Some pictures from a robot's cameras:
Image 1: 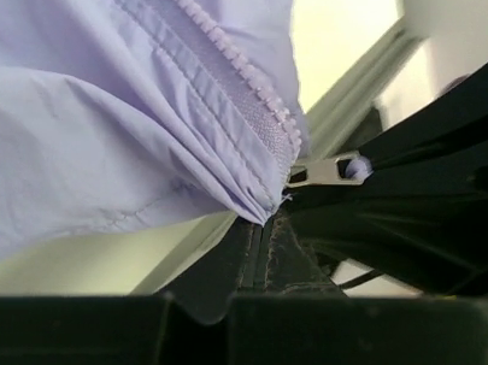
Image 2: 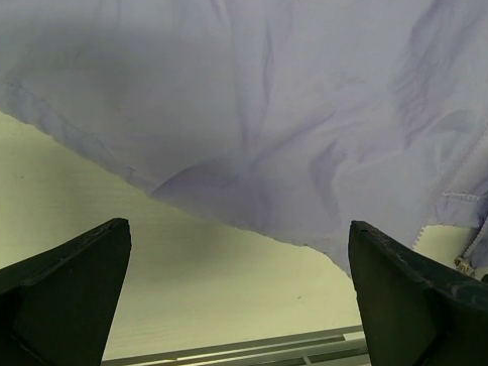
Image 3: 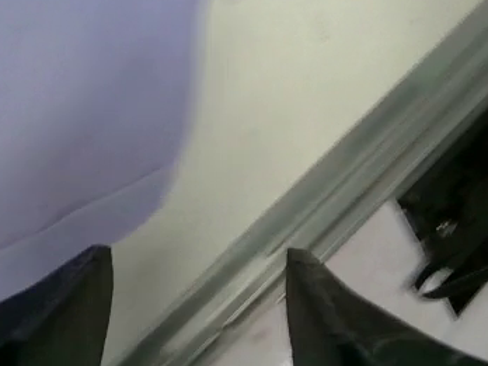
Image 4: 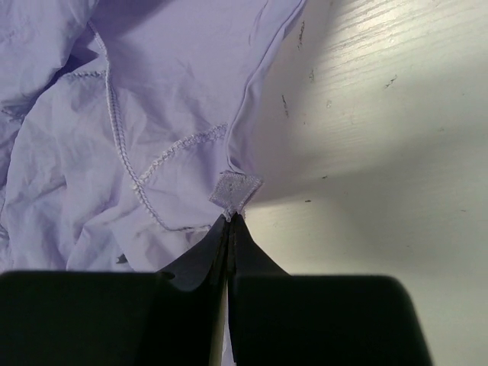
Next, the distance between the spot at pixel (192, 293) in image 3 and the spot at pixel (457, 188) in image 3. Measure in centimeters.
Best guess: 18.7 cm.
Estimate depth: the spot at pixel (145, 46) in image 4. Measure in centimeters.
I'd say 21.6 cm.
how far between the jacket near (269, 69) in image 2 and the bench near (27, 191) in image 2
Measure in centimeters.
13.6 cm or so.
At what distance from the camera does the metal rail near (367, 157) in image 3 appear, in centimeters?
33.1 cm.
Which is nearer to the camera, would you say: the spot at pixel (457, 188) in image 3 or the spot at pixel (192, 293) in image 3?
The spot at pixel (192, 293) in image 3.
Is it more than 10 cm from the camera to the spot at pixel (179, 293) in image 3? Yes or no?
yes
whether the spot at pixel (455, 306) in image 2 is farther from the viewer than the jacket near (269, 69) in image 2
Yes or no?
no
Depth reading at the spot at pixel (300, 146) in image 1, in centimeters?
About 14.2 cm from the camera.
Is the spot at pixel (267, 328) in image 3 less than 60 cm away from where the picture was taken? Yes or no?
yes
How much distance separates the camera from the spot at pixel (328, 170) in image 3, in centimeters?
I'd say 31.8 cm.
